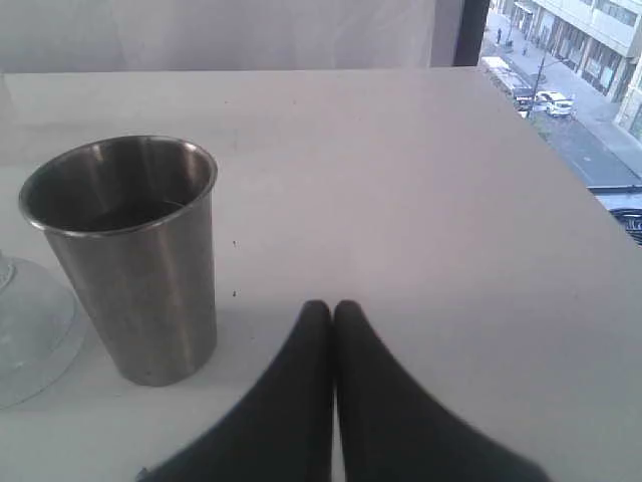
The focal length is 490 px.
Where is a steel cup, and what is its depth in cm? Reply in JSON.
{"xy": [131, 252], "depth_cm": 22.2}
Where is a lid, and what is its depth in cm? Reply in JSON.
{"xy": [25, 321], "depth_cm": 29.5}
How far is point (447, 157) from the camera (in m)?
0.535
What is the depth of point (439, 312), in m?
0.349
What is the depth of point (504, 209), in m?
0.456
